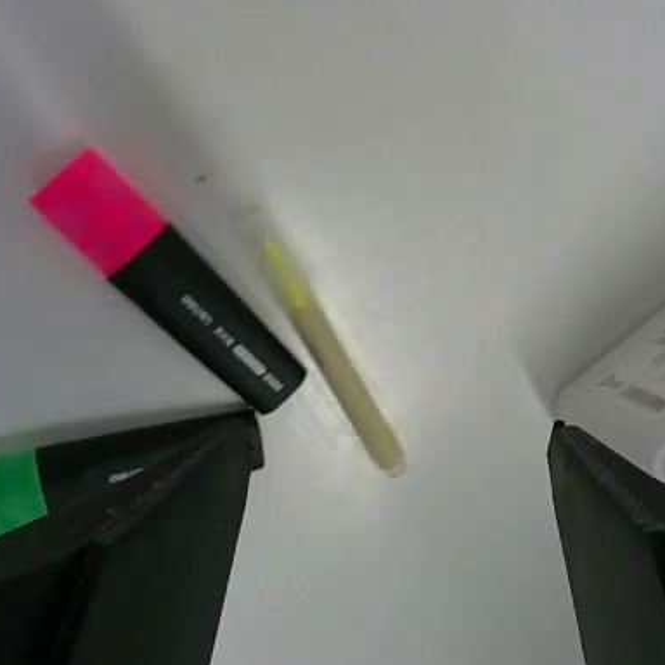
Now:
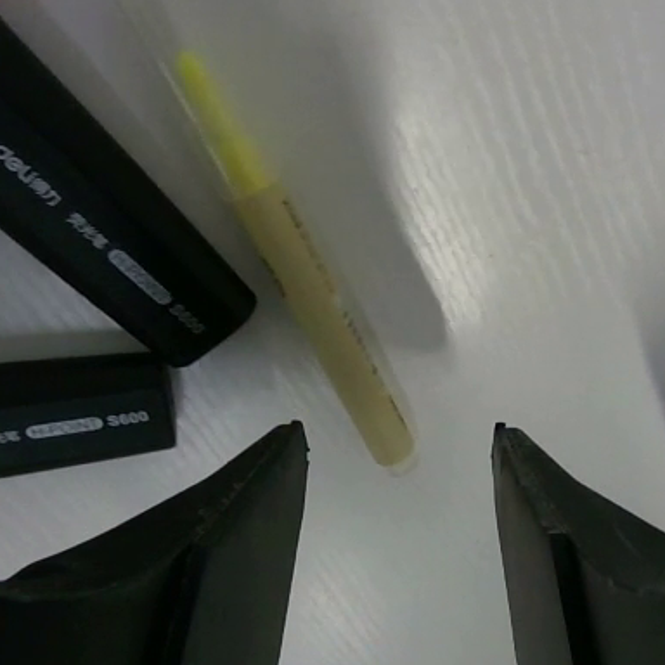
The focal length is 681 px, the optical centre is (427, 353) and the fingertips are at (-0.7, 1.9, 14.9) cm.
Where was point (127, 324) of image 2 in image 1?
[239, 389]
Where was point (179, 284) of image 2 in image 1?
[269, 361]
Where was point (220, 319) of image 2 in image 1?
[289, 382]
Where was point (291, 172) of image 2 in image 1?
[321, 296]
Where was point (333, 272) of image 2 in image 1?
[348, 350]
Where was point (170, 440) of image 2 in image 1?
[262, 460]
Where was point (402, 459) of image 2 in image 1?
[396, 465]
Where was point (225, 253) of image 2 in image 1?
[288, 345]
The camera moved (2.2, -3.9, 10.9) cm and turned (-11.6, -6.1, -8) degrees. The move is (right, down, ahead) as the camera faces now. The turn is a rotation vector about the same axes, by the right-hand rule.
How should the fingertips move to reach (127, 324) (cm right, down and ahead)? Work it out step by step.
Same point in image 1: (239, 389)
Lens distortion: small
Without the rotation = (239, 389) rotated by (11.6, 6.1, 8) degrees = (320, 230)
Parallax in x = 320 - 127 = 193 px
Pixels from centre = 320 - 427 = -107 px
Depth = (focal length * move right - pixels from centre * move ahead) / parallax = (681 * 2.2 - (-107) * 10.9) / 193 = (1498.2 - (-1166.3)) / 193 = 2664.5 / 193 = 13.8 cm
Right of the camera = (x - centre x) * depth / focal length = (127 - 427) * 13.8 / 681 = -6.1 cm
Down from the camera = (y - centre y) * depth / focal length = (324 - 353) * 13.8 / 681 = -0.6 cm
Offset = (right, down, depth) - fingertips = (-6.1, -0.6, 13.8) - (-0.7, 1.9, 14.9) = (-5.4, -2.5, -1.1) cm
Would closing now pinch that exact spot? no
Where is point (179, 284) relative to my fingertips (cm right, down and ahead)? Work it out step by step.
Same point in image 1: (269, 361)
Lens distortion: small
Without the rotation = (269, 361) rotated by (11.6, 6.1, 8) degrees = (351, 206)
Parallax in x = 351 - 179 = 172 px
Pixels from centre = 351 - 427 = -76 px
Depth = (focal length * move right - pixels from centre * move ahead) / parallax = (681 * 2.2 - (-76) * 10.9) / 172 = (1498.2 - (-828.4)) / 172 = 2326.6 / 172 = 13.5 cm
Right of the camera = (x - centre x) * depth / focal length = (179 - 427) * 13.5 / 681 = -4.9 cm
Down from the camera = (y - centre y) * depth / focal length = (284 - 353) * 13.5 / 681 = -1.4 cm
Offset = (right, down, depth) - fingertips = (-4.9, -1.4, 13.5) - (-0.7, 1.9, 14.9) = (-4.2, -3.3, -1.4) cm
Would closing now pinch that exact spot? no
